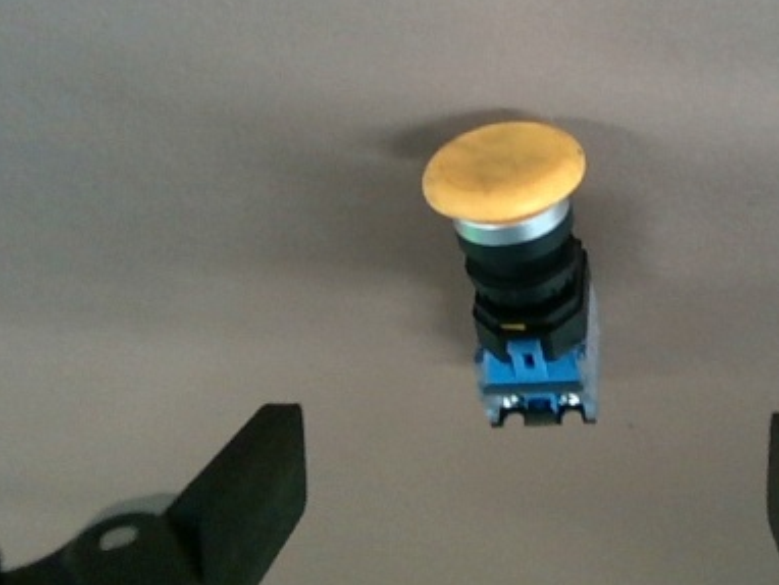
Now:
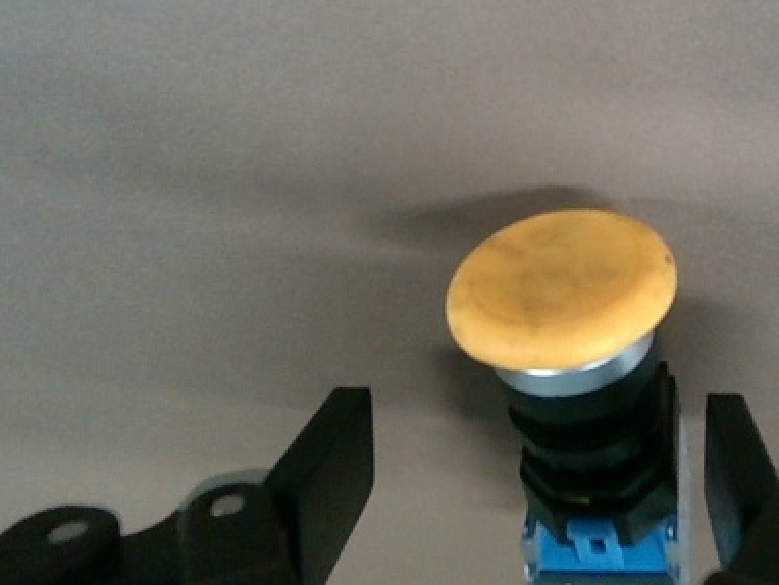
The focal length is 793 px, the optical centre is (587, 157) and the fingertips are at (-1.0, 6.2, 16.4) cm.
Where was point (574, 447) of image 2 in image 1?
[514, 286]
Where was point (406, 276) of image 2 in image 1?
[384, 175]
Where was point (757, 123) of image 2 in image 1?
[647, 63]
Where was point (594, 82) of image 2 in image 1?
[529, 30]
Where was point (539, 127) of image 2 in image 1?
[488, 64]
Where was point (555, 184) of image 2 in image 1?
[500, 106]
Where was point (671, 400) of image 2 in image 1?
[584, 265]
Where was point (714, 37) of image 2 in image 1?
out of view
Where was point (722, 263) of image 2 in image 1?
[621, 167]
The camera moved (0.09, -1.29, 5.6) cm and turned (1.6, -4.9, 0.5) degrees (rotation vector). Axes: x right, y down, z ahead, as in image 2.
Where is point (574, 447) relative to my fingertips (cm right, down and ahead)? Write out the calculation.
Match in image 1: (514, 286)
Lens distortion: small
Corrected for the turn = (514, 286) rotated by (-1.6, 4.9, -0.5) degrees = (583, 309)
Parallax in y = 309 − 447 = -138 px
Pixels from centre = 309 − 157 = 152 px
Depth = (focal length × move down − pixels from centre × move ahead) / parallax = (793 × (-1.29) − 152 × 5.6) / (-138) = (-1022.97 − 851.2) / (-138) = -1874.17 / (-138) = 13.6 cm
Right of the camera = (x − centre x) × depth / focal length = (574 − 587) × 13.6 / 793 = -0.2 cm
Down from the camera = (y − centre y) × depth / focal length = (447 − 157) × 13.6 / 793 = 5.0 cm
From the fingertips = (right, down, depth) − fingertips = (-0.2, 5.0, 13.6) − (-1.0, 6.2, 16.4) = (0.8, -1.2, -2.8) cm
Between the fingers? maybe
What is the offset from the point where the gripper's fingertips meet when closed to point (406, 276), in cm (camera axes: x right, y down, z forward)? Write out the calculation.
Match in image 1: (384, 175)
Lens distortion: small
Corrected for the turn = (384, 175) rotated by (-1.6, 4.9, -0.5) degrees = (455, 198)
Parallax in y = 198 − 276 = -78 px
Pixels from centre = 198 − 157 = 41 px
Depth = (focal length × move down − pixels from centre × move ahead) / parallax = (793 × (-1.29) − 41 × 5.6) / (-78) = (-1022.97 − 229.6) / (-78) = -1252.57 / (-78) = 16.1 cm
Right of the camera = (x − centre x) × depth / focal length = (406 − 587) × 16.1 / 793 = -3.7 cm
Down from the camera = (y − centre y) × depth / focal length = (276 − 157) × 16.1 / 793 = 2.4 cm
From the fingertips = (right, down, depth) − fingertips = (-3.7, 2.4, 16.1) − (-1.0, 6.2, 16.4) = (-2.7, -3.8, -0.3) cm
Between the fingers? no
